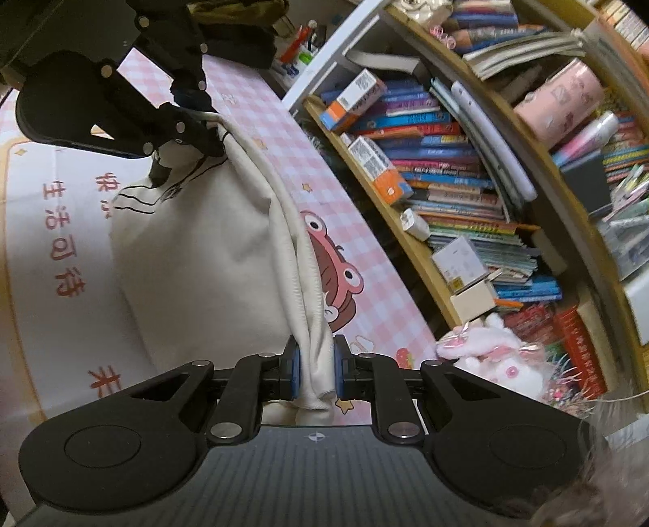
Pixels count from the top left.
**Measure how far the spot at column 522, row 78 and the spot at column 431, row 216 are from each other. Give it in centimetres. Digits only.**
31.9

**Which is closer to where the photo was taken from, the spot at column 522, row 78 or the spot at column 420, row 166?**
spot at column 522, row 78

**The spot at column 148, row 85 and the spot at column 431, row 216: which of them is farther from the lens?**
spot at column 431, row 216

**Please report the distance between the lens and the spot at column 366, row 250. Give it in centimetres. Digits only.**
47.6

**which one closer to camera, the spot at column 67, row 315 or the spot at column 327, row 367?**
spot at column 327, row 367

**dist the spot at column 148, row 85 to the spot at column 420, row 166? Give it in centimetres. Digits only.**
50.0

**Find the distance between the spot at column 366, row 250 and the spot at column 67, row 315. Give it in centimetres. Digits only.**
41.2

